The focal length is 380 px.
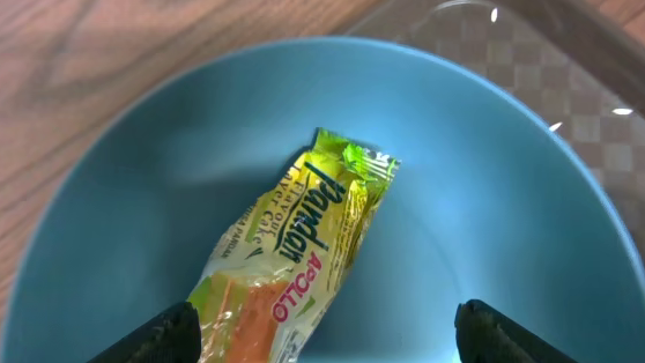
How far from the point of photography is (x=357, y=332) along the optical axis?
0.156 m

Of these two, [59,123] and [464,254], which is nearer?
[464,254]

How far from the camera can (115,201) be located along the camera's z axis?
14.9 centimetres

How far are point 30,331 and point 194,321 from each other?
0.074 m

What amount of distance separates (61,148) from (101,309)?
3.92 inches

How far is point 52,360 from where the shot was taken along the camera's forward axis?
0.431ft

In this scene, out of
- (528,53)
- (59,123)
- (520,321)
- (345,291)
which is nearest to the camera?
(520,321)

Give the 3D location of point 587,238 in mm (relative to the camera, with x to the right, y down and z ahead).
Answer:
(82, 18, 115)

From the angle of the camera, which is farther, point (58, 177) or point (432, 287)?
point (58, 177)

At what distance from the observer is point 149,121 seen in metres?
0.146

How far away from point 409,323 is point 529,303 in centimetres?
4.6

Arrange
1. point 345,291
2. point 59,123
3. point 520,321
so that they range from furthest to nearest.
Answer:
point 59,123 > point 345,291 > point 520,321

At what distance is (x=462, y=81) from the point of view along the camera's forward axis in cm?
12.8

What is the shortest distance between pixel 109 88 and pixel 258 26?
0.290ft

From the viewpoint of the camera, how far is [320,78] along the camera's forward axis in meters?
0.149

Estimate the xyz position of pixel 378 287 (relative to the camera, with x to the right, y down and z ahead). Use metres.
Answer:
(0.024, 0.045, 0.159)

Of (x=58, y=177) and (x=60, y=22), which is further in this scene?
(x=60, y=22)

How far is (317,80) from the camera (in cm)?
15.0

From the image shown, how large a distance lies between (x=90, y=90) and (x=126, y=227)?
98 mm

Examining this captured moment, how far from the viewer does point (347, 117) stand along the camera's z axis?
0.522ft

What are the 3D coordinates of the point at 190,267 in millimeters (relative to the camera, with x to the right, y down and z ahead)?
(-59, 38, 167)

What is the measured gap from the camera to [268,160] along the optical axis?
0.565 feet

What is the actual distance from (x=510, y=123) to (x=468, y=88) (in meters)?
0.018
